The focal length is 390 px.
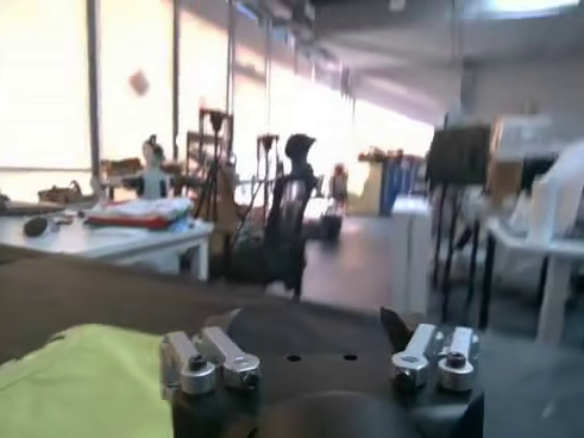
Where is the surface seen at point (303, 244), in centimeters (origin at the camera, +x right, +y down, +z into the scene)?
(6.8, 14.7, 224.9)

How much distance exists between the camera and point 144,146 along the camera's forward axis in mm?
3061

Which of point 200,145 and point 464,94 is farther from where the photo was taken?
point 464,94

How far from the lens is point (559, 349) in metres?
0.49

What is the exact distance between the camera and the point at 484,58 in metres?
6.33

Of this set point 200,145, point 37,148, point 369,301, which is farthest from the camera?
point 200,145

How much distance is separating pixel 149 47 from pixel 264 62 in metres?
2.33

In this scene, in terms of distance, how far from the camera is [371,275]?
12.222 feet

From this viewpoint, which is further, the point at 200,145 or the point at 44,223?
the point at 200,145

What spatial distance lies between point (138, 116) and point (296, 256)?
3457 mm

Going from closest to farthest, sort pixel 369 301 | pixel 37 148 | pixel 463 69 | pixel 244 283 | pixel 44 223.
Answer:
pixel 44 223
pixel 244 283
pixel 369 301
pixel 37 148
pixel 463 69

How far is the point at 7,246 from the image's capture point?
0.92 meters

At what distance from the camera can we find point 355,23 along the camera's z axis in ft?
21.44

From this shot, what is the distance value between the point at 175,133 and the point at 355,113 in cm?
306.9

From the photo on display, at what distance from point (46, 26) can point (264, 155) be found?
91.96 inches

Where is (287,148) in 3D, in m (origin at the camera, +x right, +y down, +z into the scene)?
(-0.024, -0.366, 2.036)

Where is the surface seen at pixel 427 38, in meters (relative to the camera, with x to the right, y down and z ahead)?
(2.221, -2.947, 6.401)

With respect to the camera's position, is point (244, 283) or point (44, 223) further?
point (244, 283)

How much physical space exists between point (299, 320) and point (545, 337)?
1.11 metres

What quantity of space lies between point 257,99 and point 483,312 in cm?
536.2

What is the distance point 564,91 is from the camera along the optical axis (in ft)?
20.42

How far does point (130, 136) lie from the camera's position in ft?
15.16

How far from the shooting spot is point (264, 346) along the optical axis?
18.66 inches
